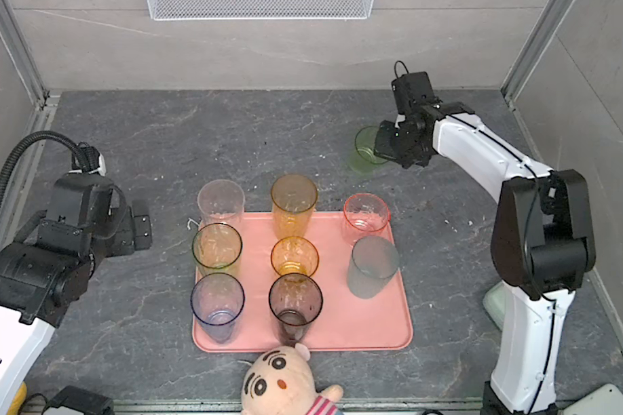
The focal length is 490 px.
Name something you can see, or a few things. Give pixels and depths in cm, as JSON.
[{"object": "tall yellow glass", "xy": [292, 209], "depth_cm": 85.4}, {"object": "short yellow glass", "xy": [291, 253], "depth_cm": 91.0}, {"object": "tall blue glass", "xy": [219, 308], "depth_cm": 85.5}, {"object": "dark grey glass", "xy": [294, 308], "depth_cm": 87.0}, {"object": "boy plush doll", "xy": [280, 380], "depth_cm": 72.5}]
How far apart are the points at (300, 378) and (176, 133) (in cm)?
61.1
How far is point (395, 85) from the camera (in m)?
0.86
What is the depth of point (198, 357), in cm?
83.3
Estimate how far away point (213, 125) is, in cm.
117.3
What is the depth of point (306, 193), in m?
0.89
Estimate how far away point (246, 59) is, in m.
1.20
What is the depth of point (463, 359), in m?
0.83
